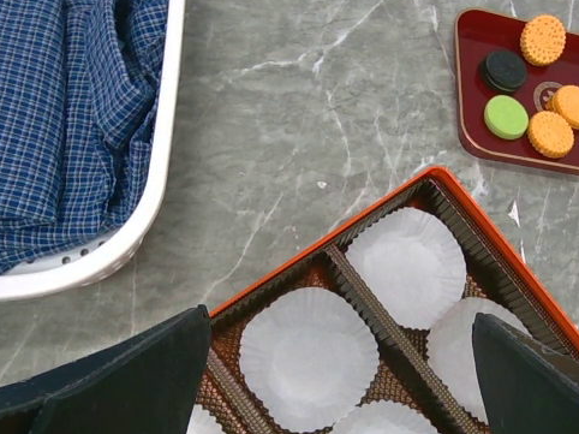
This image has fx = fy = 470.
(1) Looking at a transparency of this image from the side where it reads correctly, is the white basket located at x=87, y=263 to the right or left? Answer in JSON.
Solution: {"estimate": "left"}
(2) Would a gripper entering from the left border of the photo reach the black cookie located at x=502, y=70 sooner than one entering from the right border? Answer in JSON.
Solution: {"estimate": "no"}
